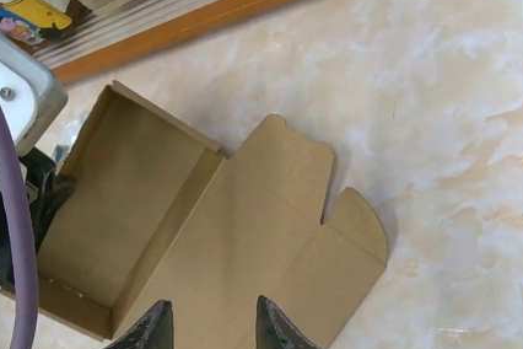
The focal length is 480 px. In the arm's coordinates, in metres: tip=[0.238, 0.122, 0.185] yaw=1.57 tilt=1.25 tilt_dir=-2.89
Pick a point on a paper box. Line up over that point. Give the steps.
Paper box: pixel (198, 229)
Going straight down, the gripper lands at: (395, 346)
Error right in the picture ≈ -0.144 m
Error up in the picture ≈ 0.098 m
Picture right, in the arm's axes = (cos(yaw), sin(yaw)) = (cos(1.57), sin(1.57)) = (0.001, 1.000)
Picture up, in the arm's axes = (-sin(yaw), cos(yaw)) = (-1.000, 0.001)
Move = error right × picture right + error up × picture up = -0.144 × (0.001, 1.000) + 0.098 × (-1.000, 0.001) = (-0.098, -0.144) m
New position = tip + move = (0.238, 0.122) + (-0.098, -0.144) = (0.140, -0.022) m
Distance to move = √((-0.098)² + (-0.144)²) = 0.174 m
Lined up before moving (within 0.02 m)? 0.174 ≥ 0.02, so no
